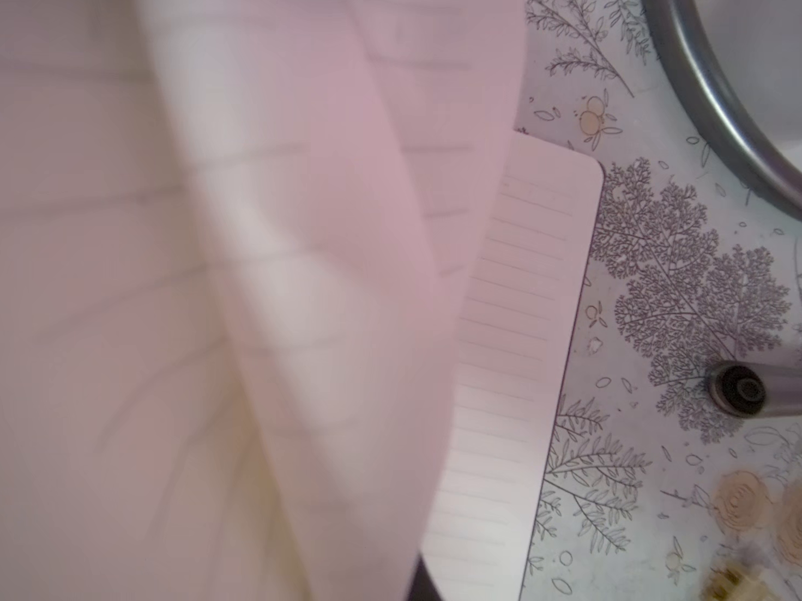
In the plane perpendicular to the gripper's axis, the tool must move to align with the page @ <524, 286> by 0.07m right and 0.01m up.
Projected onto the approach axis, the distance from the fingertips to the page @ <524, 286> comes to 0.08m.
